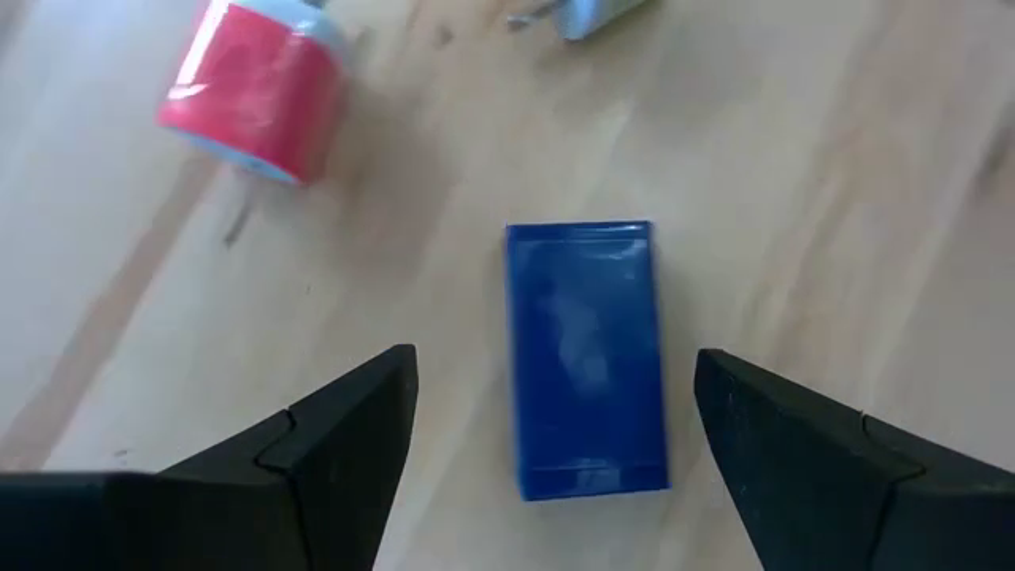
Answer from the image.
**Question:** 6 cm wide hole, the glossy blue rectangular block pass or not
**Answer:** yes

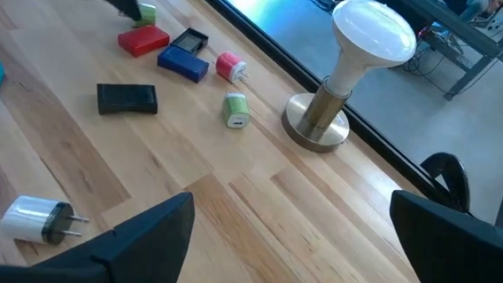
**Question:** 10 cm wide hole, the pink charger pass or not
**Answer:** yes

